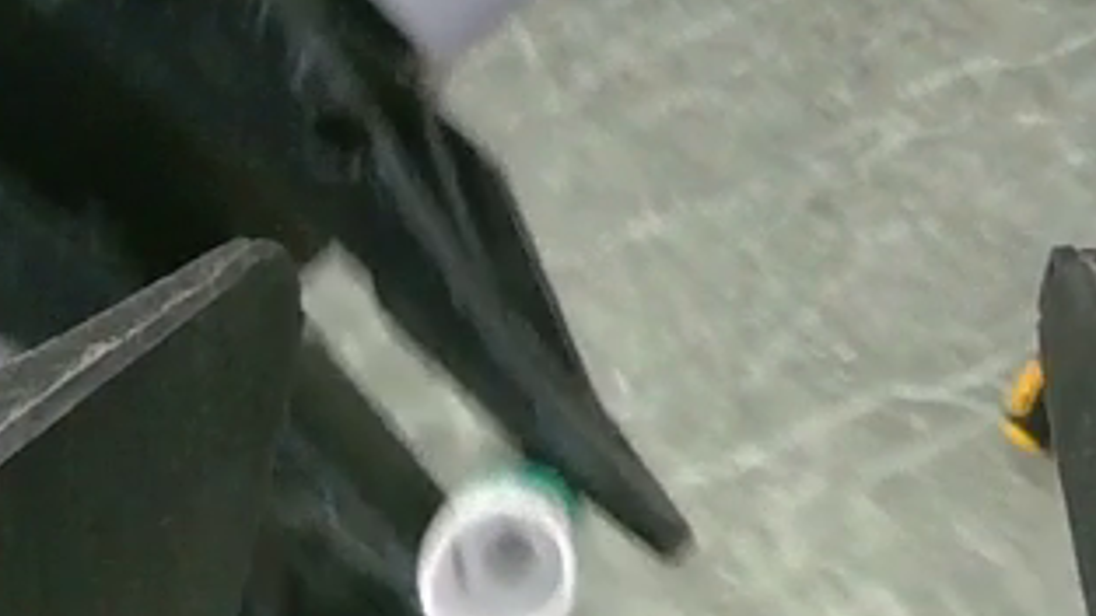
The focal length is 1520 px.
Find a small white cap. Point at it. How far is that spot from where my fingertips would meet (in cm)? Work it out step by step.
Where the fingertips would meet: at (672, 279), depth: about 14.9 cm
Small white cap: at (502, 547), depth: about 19.7 cm
Forward = object depth - fingertip depth = 19.7 - 14.9 = 4.8 cm
Right of the fingertips: about -2.4 cm
Down from the fingertips: about 4.1 cm
Distance = sqrt(forward^2 + right^2 + down^2) = sqrt(4.8^2 + (-2.4)^2 + 4.1^2) = 6.8 cm
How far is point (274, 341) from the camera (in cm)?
14.6
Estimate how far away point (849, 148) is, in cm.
70.0
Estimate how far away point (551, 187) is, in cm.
76.9
